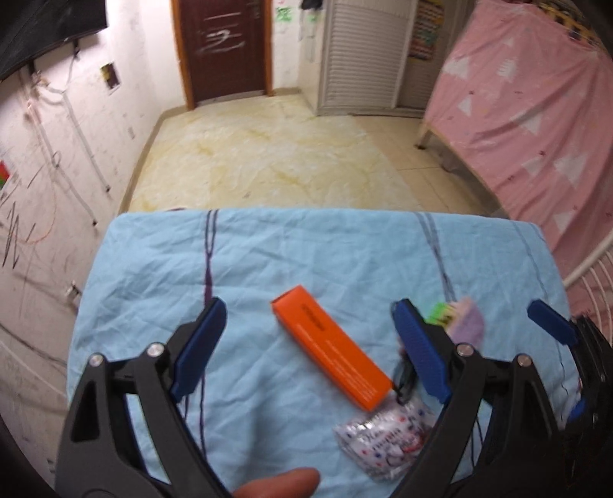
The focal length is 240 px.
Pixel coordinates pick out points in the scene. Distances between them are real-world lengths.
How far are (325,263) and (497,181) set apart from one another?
142.4 centimetres

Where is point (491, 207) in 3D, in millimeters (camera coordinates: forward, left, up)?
(1214, -1199, 232)

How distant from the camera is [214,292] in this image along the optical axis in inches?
6.49

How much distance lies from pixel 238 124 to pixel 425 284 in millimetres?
1944

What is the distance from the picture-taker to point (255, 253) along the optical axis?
0.187m

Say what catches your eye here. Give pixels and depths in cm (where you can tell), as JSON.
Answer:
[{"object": "light blue cloth", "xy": [268, 261], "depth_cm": 18.4}, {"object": "orange box", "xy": [333, 353], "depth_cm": 12.7}, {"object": "crinkled printed wrapper", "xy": [383, 441]}, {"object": "white wire rack", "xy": [598, 276]}, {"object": "purple fuzzy cloth", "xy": [469, 322], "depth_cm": 12.7}, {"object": "pink curtain", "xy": [536, 134]}]

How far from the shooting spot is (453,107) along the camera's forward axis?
1.176m

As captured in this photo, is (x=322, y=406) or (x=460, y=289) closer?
(x=322, y=406)

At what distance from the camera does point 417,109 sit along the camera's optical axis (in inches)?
77.24

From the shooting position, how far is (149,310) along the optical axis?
0.490 feet

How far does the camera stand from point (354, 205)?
1.253 meters

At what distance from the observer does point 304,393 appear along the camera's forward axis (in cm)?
13.1

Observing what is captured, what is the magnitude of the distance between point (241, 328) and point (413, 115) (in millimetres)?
2548

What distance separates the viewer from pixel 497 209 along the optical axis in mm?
1167

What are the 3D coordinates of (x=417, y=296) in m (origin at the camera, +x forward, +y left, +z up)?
(0.175, -0.087, -0.044)

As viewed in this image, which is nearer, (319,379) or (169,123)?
(319,379)

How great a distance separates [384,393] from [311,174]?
1355 mm

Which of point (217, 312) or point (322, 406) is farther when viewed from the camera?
point (322, 406)
